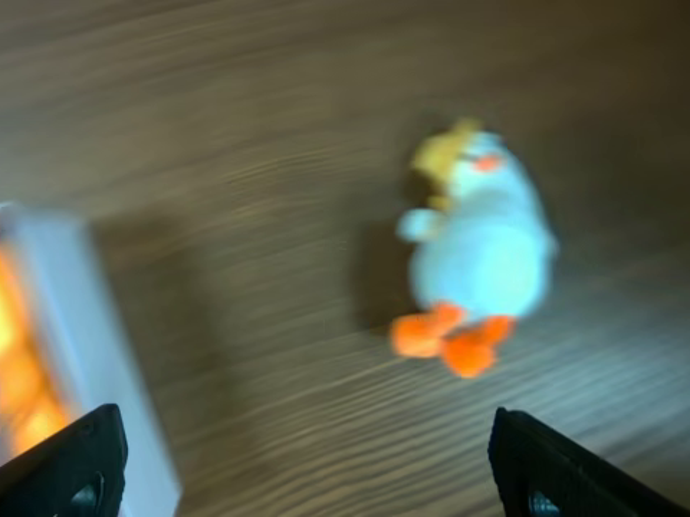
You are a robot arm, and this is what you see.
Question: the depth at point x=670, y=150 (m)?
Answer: around 0.372 meters

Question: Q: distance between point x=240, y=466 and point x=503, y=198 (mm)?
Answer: around 243 millimeters

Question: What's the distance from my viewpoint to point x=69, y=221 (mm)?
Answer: around 289 millimeters

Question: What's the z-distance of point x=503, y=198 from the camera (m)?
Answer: around 0.292 meters

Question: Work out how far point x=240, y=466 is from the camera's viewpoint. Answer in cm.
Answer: around 30.8 centimeters

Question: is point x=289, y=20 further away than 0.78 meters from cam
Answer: no

